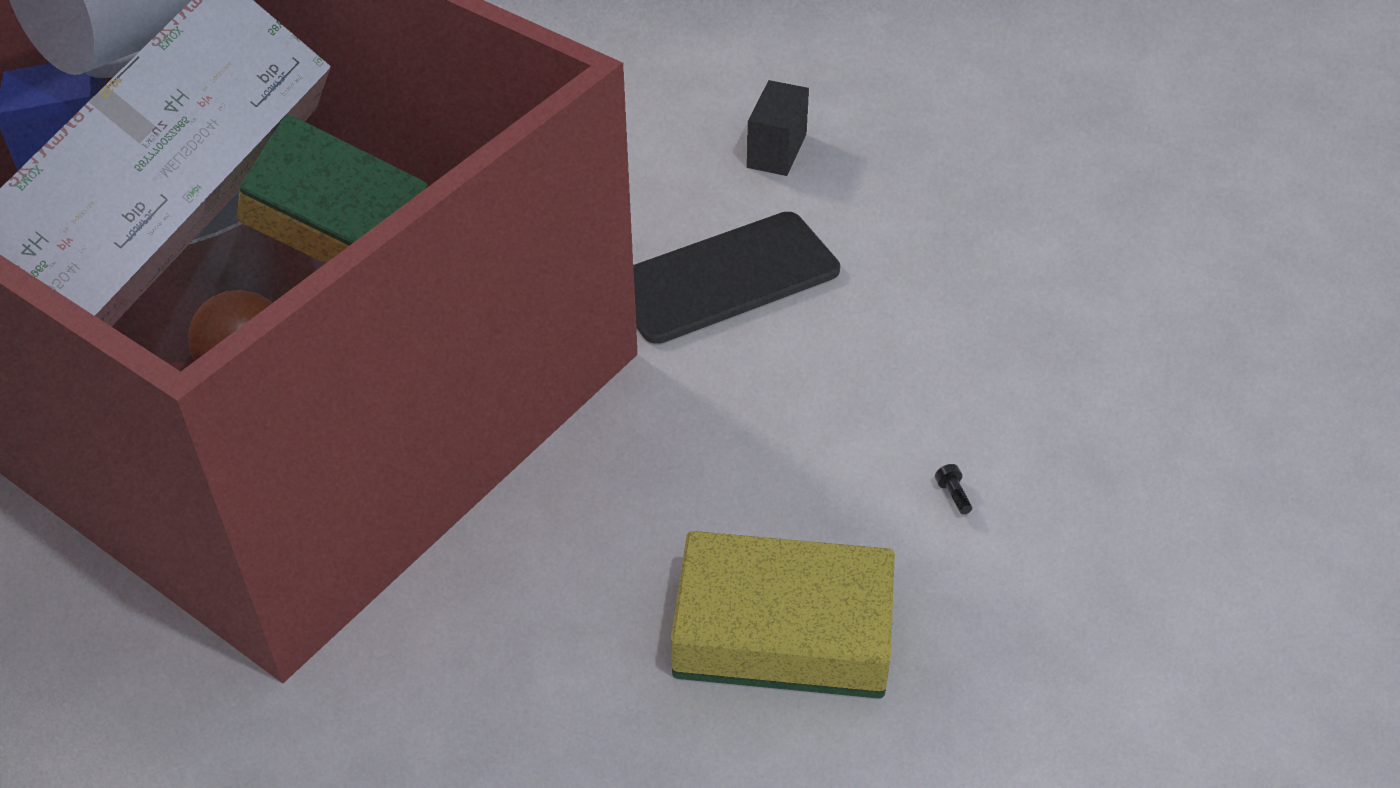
Please tell me the depth of the phone @ <728, 276> as seen from the camera.

1.014 meters from the camera.

Please report the distance between the lens and the sponge @ <320, 190>.

Maybe 0.841 meters.

How much farther from the camera is pixel <772, 410> than pixel <771, 581>?

That's about 0.131 meters.

What's the distance to the bolt @ <952, 483> from the camera position?

Roughly 0.891 meters.

Find the depth of pixel <863, 609>.

Close to 0.802 meters.

I'm trying to figure out how much farther back pixel <644, 135> is than pixel <605, 61>. Any idea?

About 0.312 meters further away.

How far is the sponge @ <320, 190> away from the phone @ <728, 276>?

approx 0.285 meters

